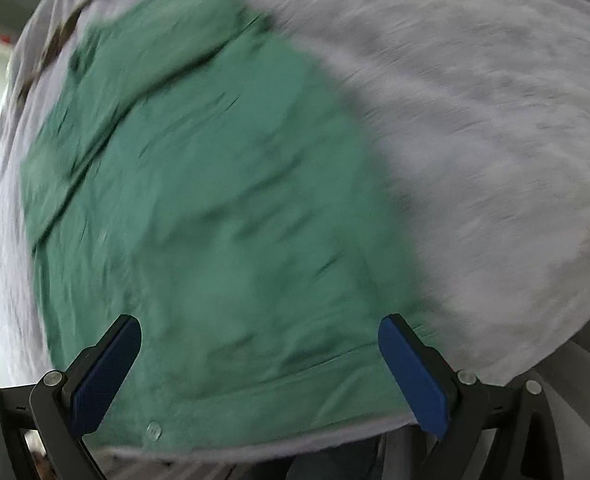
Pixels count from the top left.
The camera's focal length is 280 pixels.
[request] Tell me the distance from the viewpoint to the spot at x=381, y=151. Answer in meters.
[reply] roughly 0.178m
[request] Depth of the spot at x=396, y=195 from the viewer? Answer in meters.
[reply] roughly 0.172m
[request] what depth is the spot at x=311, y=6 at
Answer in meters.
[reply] roughly 0.208m
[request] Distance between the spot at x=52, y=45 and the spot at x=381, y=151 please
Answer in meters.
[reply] roughly 0.867m
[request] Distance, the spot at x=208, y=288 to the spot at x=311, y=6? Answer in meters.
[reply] roughly 0.277m
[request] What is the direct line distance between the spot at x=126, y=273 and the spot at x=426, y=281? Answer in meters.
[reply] roughly 0.260m
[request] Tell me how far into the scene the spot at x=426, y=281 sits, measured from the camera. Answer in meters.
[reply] roughly 0.162m
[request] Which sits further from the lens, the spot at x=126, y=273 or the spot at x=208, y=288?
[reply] the spot at x=126, y=273
